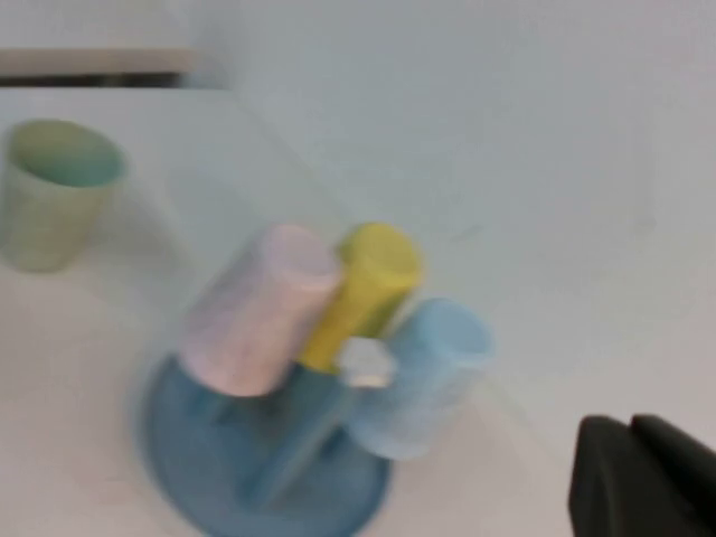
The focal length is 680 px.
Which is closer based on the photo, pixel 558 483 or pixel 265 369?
pixel 265 369

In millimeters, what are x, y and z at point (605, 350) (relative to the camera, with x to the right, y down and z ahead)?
(211, 57, 576)

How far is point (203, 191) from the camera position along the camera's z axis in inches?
25.50

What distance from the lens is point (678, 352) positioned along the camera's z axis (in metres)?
0.54

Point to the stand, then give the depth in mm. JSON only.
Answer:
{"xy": [264, 476], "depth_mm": 420}

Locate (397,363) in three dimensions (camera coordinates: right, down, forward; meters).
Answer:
(0.026, 0.049, 0.411)

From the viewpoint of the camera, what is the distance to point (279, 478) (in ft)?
1.37

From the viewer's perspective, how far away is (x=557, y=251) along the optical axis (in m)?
0.58

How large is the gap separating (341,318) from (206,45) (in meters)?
0.51

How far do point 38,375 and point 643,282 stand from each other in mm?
440

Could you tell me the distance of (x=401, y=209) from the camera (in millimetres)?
674

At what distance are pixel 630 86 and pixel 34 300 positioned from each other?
448 millimetres

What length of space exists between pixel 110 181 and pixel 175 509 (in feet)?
0.73

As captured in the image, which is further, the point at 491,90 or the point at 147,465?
the point at 491,90

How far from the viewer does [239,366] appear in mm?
385

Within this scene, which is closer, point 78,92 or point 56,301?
point 56,301

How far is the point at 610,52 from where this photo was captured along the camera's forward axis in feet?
1.65

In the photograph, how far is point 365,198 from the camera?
70.1 centimetres
